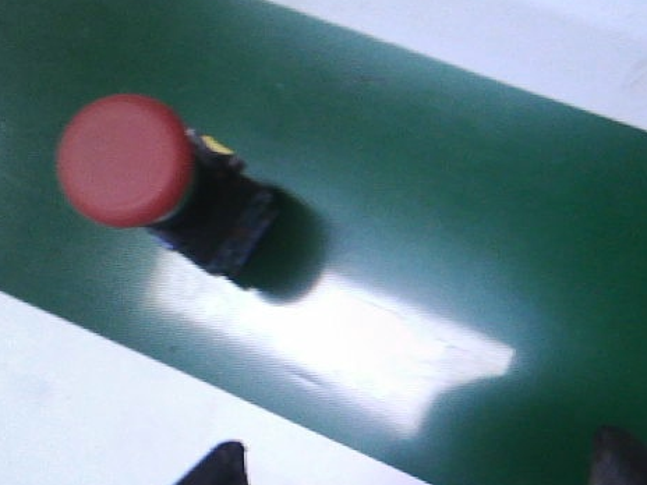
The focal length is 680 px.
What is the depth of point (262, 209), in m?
0.238
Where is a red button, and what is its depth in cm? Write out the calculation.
Position in the image: (126, 159)
Edge pixels: (57, 160), (193, 160)
Span in pixels = 193 - 57 = 136 px
Real span ≈ 3.3 cm
Distance = focal length · real span / span in pixels = 680 · 3.3 / 136 = 16.5 cm
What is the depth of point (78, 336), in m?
0.337
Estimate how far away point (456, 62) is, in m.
0.330
